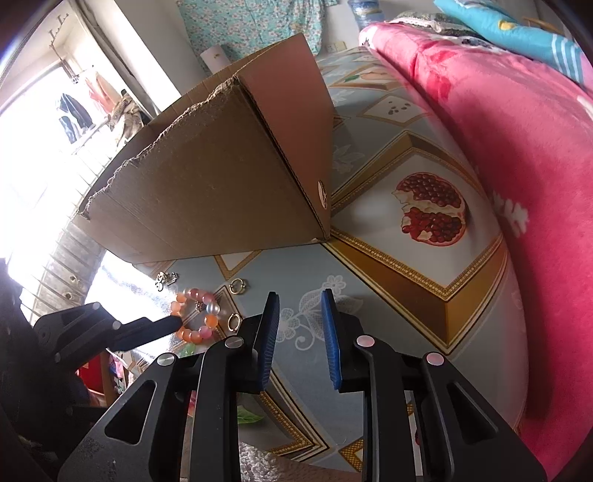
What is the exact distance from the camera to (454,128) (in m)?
0.206

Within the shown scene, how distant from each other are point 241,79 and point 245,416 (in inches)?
6.65

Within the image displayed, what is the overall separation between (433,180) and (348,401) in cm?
15.1

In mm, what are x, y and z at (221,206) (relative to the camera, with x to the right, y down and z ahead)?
(-49, -22, 128)

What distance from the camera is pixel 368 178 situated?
16.6 cm

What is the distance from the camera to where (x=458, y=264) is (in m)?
0.105

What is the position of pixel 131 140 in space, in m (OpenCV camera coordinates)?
(-0.279, -0.167, 0.262)

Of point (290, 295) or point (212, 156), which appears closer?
point (212, 156)

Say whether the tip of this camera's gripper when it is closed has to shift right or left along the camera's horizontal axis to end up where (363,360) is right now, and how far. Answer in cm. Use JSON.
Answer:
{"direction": "right", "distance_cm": 2.0}

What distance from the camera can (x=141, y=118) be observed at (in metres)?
1.425

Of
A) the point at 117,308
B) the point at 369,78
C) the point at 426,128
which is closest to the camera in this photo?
the point at 426,128

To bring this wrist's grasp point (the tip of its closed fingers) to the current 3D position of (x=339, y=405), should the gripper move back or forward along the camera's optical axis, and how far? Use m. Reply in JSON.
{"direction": "back", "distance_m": 0.036}

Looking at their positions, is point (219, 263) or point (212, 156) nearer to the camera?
point (212, 156)

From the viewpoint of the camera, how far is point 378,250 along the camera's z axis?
5.20 inches

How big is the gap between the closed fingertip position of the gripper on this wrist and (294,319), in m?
0.011

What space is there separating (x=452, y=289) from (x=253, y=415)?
0.133 meters

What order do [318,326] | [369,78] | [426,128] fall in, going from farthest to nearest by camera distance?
[369,78] → [426,128] → [318,326]

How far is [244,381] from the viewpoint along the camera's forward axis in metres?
0.062

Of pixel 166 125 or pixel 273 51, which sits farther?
pixel 166 125

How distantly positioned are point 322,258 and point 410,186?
0.081 m

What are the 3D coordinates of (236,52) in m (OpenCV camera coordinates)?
(-0.610, -1.745, 1.464)

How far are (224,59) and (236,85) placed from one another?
2167 millimetres

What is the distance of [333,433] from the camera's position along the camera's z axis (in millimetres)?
85

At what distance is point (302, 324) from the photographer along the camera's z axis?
127 millimetres

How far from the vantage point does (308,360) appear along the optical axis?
0.372 feet

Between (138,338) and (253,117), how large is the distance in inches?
5.84

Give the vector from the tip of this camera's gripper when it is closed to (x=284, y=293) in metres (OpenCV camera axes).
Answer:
(-0.013, -0.005, 0.014)
